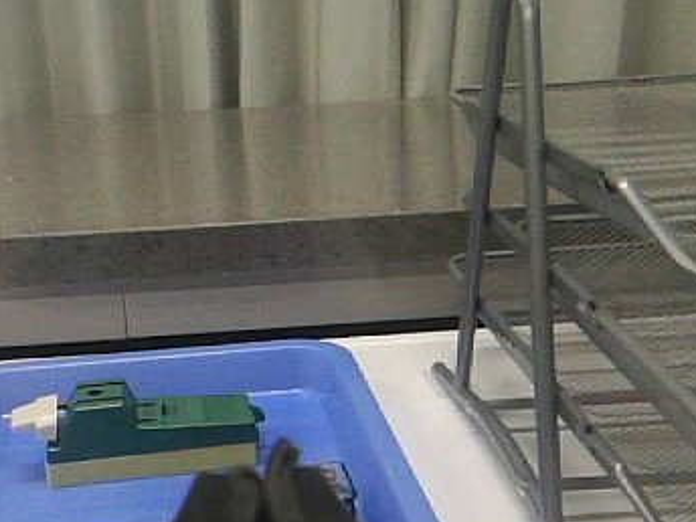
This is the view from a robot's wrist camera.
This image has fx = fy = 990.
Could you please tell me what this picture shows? It shows a blue tray holding a green toy-like object with a pale tip, next to a grey metal mesh rack, with a stone-like ledge and pale curtains behind.
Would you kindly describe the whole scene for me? A green toy-like object with a beige base and a pale tip lies in a blue tray at the lower left, with dark gripper parts showing at the bottom edge. A grey metal rack with mesh shelves stands on a white surface to the right. Behind them are a brownish-grey ledge and pale, greenish curtains.
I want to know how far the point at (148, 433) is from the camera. About 53.9 cm.
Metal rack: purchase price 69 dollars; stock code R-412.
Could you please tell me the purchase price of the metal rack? The metal rack's purchase price is 69 dollars.
